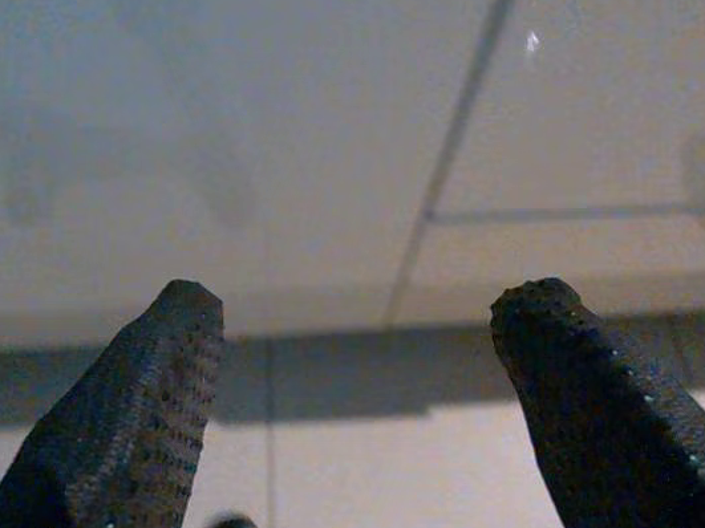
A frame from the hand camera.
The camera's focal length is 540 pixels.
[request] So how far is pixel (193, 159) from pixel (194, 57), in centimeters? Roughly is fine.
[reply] 8 centimeters
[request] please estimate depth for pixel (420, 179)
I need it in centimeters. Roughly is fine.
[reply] 36 centimeters
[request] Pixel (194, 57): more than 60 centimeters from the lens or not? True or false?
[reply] false
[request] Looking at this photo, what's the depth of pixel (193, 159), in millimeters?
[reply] 316 millimeters
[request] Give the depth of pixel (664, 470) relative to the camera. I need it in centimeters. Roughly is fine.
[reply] 6 centimeters
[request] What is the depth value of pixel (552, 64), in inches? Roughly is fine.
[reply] 11 inches
